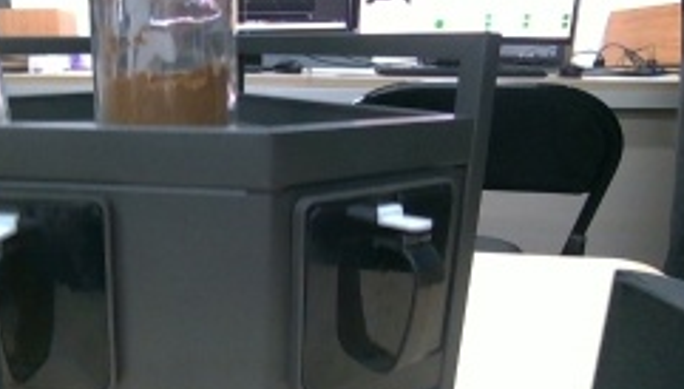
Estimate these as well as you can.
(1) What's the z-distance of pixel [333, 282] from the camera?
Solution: 23.2 cm
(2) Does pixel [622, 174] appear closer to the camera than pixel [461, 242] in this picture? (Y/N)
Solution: N
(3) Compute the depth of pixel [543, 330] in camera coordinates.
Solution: 45.1 cm
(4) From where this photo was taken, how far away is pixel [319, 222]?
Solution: 22.0 cm
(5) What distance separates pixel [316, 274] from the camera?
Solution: 22.4 cm
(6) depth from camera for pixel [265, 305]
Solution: 21.3 cm
